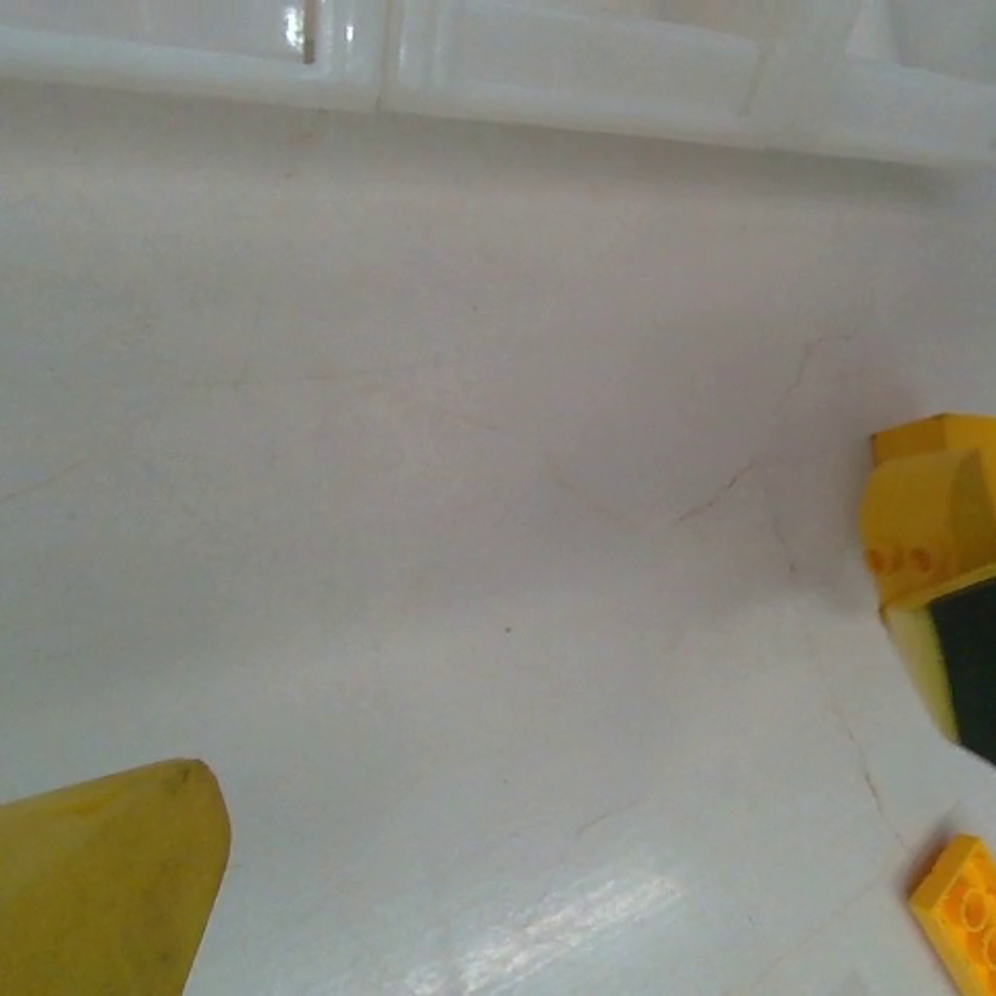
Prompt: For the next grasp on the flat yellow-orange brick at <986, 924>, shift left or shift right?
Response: right

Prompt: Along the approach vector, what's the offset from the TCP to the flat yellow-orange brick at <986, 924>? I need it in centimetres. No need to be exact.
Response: 11cm

